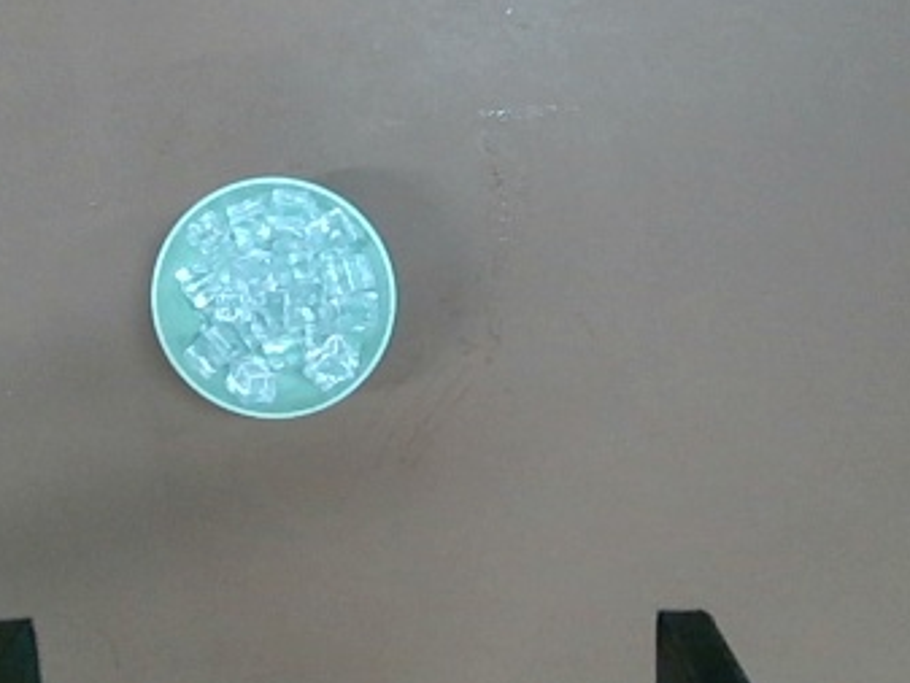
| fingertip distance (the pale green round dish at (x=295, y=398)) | 44 centimetres |
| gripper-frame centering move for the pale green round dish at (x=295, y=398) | left: 6 centimetres / down: 7 centimetres |
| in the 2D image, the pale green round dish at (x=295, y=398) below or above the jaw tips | above |
